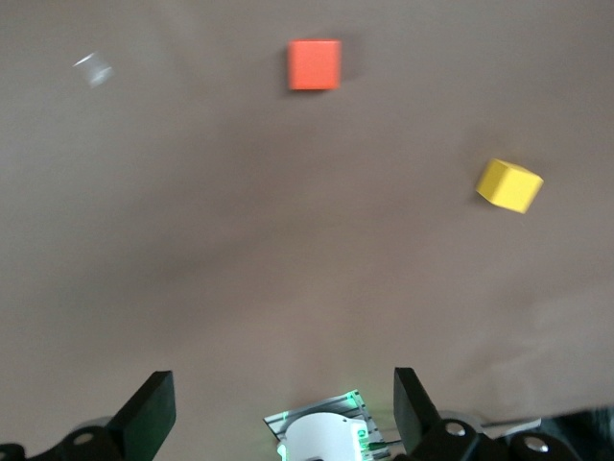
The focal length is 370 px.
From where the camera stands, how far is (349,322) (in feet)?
2.046

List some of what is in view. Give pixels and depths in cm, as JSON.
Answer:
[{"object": "orange cube", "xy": [315, 65], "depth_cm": 40.5}]

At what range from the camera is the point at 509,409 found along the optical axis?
29.31 inches

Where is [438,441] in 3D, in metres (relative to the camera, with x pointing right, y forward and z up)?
(0.035, 0.099, -0.055)

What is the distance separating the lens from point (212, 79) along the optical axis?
1.462 feet

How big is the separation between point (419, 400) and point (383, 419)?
70.4cm

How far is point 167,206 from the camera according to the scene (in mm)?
517

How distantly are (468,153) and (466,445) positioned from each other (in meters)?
0.470

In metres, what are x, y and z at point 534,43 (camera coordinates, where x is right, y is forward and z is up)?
(0.271, 0.444, 0.230)

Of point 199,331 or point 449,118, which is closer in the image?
point 449,118

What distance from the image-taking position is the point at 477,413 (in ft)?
2.445

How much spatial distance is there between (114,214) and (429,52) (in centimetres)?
46.5

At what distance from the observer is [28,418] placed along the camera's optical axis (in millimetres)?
697

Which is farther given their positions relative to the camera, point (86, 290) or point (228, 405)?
point (228, 405)

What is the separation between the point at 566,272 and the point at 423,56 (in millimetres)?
420

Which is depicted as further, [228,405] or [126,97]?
[228,405]

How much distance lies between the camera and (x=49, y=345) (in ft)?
2.037

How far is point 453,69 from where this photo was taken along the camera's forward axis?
17.79 inches
